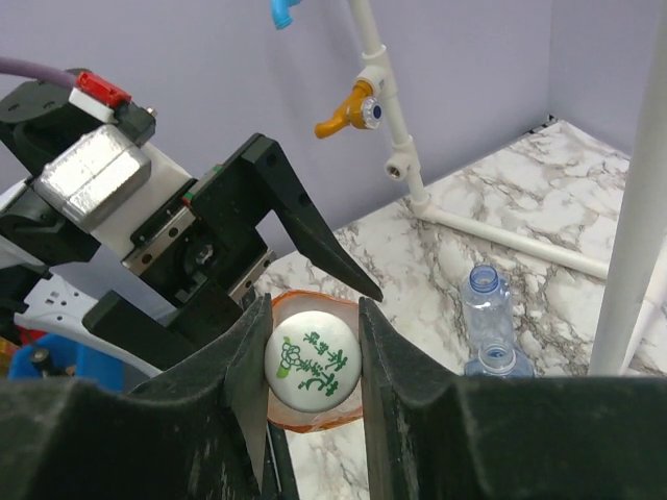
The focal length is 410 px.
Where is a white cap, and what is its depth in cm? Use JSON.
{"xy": [314, 351], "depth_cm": 11.3}
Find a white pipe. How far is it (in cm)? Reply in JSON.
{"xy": [642, 219], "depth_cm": 23.8}
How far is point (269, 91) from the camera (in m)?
0.650
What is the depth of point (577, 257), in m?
0.586
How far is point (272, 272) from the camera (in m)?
0.823
